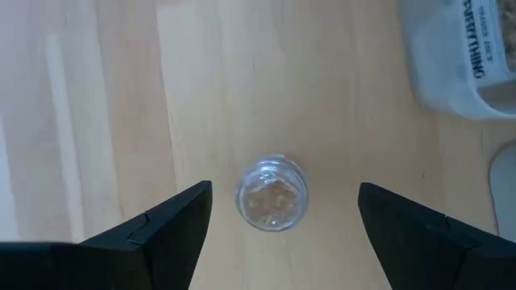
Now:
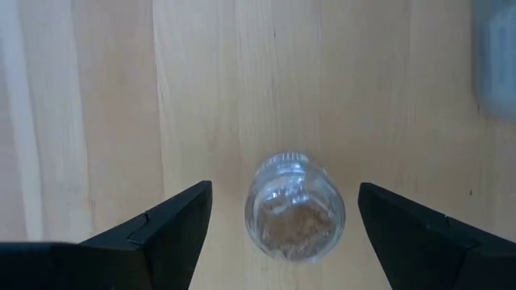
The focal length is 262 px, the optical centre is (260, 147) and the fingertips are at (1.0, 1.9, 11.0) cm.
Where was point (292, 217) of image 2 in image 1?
[267, 195]
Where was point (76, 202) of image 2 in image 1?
[108, 206]
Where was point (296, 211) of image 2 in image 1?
[269, 190]
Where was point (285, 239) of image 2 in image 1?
[263, 211]
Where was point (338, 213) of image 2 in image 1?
[301, 190]
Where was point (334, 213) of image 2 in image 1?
[298, 190]
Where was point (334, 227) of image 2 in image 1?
[299, 200]
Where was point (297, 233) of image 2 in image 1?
[271, 206]
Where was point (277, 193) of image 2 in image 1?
[255, 178]
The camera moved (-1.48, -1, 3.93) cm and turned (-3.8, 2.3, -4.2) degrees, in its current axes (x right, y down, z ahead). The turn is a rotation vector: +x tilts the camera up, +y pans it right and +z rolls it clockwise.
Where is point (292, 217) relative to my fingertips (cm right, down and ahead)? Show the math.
In image 1: (267, 195)
Lens distortion: small
Corrected for the turn = (267, 195) rotated by (3.8, -2.3, 4.2) degrees = (254, 177)
Shift in y = 177 - 217 = -40 px
Pixels from centre = 177 - 147 = 30 px
Depth = (focal length × move down - pixels from centre × move ahead) / shift = (262 × (-1) - 30 × 3.93) / (-40) = (-262 - 117.9) / (-40) = -379.9 / (-40) = 9.5 cm
Right of the camera = (x - centre x) × depth / focal length = (292 - 260) × 9.5 / 262 = 1.2 cm
Down from the camera = (y - centre y) × depth / focal length = (217 - 147) × 9.5 / 262 = 2.5 cm
Offset = (right, down, depth) - fingertips = (1.2, 2.5, 9.5) - (1.0, 1.9, 11.0) = (0.2, 0.6, -1.5) cm
Between the fingers? yes
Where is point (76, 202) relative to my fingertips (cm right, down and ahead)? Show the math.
In image 1: (108, 206)
Lens distortion: small
Corrected for the turn = (108, 206) rotated by (3.8, -2.3, 4.2) degrees = (92, 177)
Shift in y = 177 - 202 = -25 px
Pixels from centre = 177 - 147 = 30 px
Depth = (focal length × move down - pixels from centre × move ahead) / shift = (262 × (-1) - 30 × 3.93) / (-25) = (-262 - 117.9) / (-25) = -379.9 / (-25) = 15.2 cm
Right of the camera = (x - centre x) × depth / focal length = (76 - 260) × 15.2 / 262 = -10.7 cm
Down from the camera = (y - centre y) × depth / focal length = (202 - 147) × 15.2 / 262 = 3.2 cm
Offset = (right, down, depth) - fingertips = (-10.7, 3.2, 15.2) - (1.0, 1.9, 11.0) = (-11.7, 1.3, 4.2) cm
Between the fingers? no
